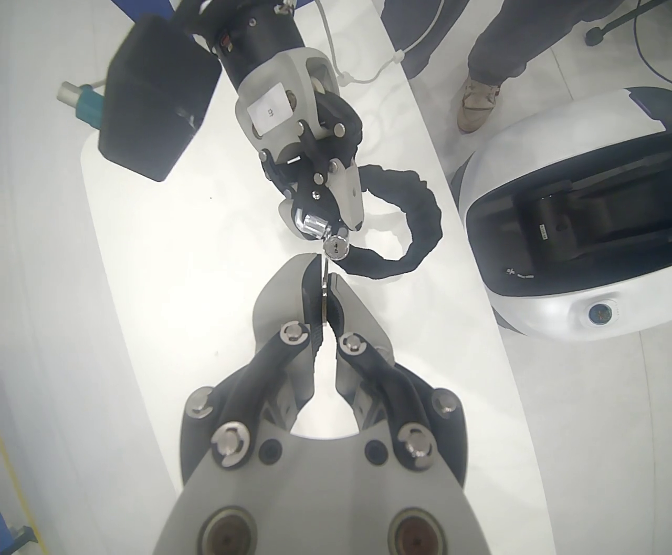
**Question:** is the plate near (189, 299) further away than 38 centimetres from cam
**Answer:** No plate in view.

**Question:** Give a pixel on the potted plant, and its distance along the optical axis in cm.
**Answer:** No potted plant in view.

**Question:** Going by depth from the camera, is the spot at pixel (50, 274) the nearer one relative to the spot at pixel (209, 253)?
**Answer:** No.

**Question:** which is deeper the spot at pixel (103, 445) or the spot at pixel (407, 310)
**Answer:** The spot at pixel (103, 445).

